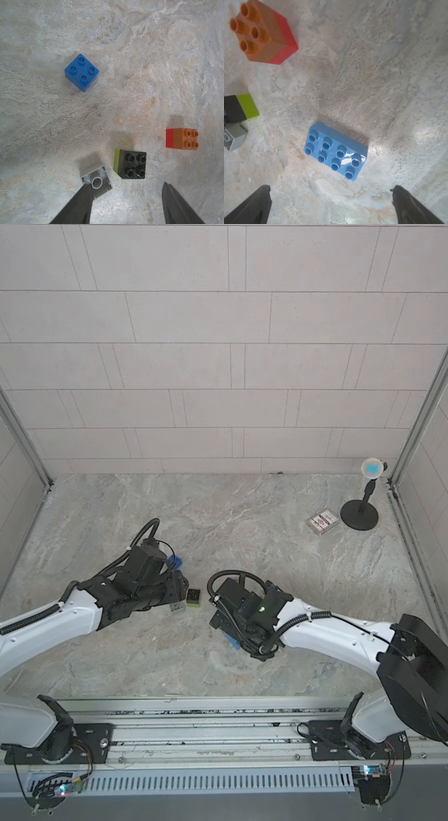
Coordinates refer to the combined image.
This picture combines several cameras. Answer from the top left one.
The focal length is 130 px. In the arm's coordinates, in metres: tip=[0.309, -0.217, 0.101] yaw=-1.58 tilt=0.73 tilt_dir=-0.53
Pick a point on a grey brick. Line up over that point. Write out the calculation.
Grey brick: at (96, 179)
Where the gripper would land: (106, 169)
Gap right in the image ≈ -0.010 m
Gap up in the image ≈ -0.011 m
Image right, in the arm's axes = (cos(yaw), sin(yaw)) = (cos(-1.58), sin(-1.58)) = (-0.009, -1.000)
Image up, in the arm's axes = (-sin(yaw), cos(yaw)) = (1.000, -0.009)
Move = gap right × image right + gap up × image up = -0.010 × (-0.009, -1.000) + (-0.011) × (1.000, -0.009) = (-0.011, 0.010) m
New position = tip + move = (0.309, -0.217) + (-0.011, 0.010) = (0.298, -0.207) m
Distance to move = √((-0.011)² + 0.010²) = 0.015 m
Lined up to begin with (within 0.02 m)? 0.015 < 0.02, so yes
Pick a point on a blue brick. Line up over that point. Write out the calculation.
Blue brick: at (81, 73)
Where the gripper would land: (106, 169)
Gap right in the image ≈ -0.033 m
Gap up in the image ≈ 0.113 m
Image right, in the arm's axes = (cos(yaw), sin(yaw)) = (cos(-1.58), sin(-1.58)) = (-0.009, -1.000)
Image up, in the arm's axes = (-sin(yaw), cos(yaw)) = (1.000, -0.009)
Move = gap right × image right + gap up × image up = -0.033 × (-0.009, -1.000) + 0.113 × (1.000, -0.009) = (0.113, 0.032) m
New position = tip + move = (0.309, -0.217) + (0.113, 0.032) = (0.422, -0.185) m
Distance to move = √(0.113² + 0.032²) = 0.117 m
Lined up to begin with (within 0.02 m)? 0.117 ≥ 0.02, so no
